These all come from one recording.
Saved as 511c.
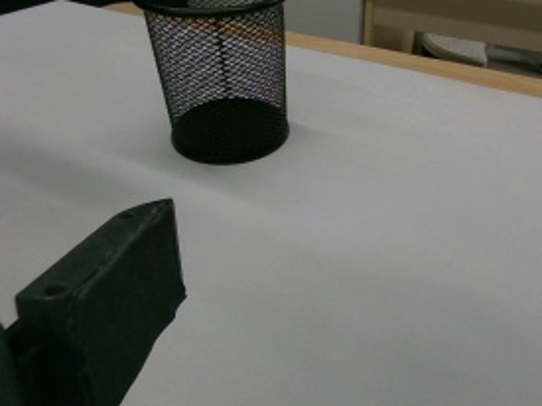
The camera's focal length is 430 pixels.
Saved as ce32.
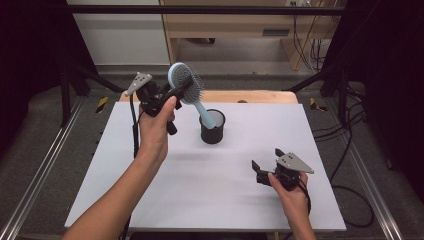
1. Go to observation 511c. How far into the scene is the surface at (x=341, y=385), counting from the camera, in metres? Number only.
0.164
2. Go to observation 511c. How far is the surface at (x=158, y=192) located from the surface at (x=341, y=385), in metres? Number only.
0.158
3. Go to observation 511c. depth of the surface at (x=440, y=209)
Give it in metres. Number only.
0.236
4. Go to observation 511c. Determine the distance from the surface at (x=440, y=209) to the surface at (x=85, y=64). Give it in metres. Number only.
0.360
